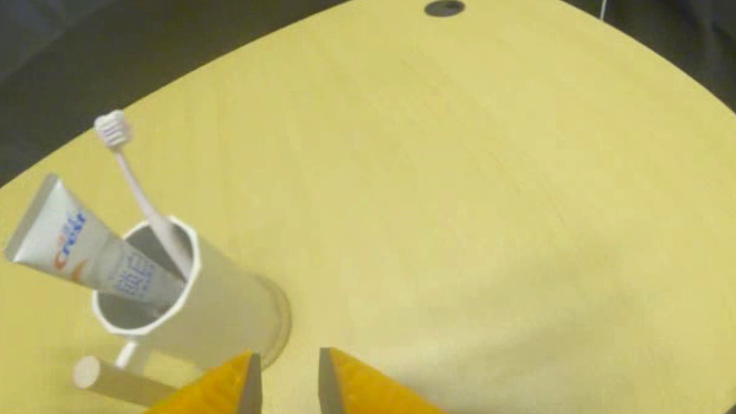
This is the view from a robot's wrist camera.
Between the surface at (x=494, y=181) and the surface at (x=483, y=48), which is at greater depth?
The surface at (x=483, y=48).
Between the surface at (x=487, y=205) and the surface at (x=501, y=363), which is at greater depth?
The surface at (x=487, y=205).
Between the surface at (x=183, y=43) and the surface at (x=206, y=349), which is at greater depth?
The surface at (x=183, y=43).
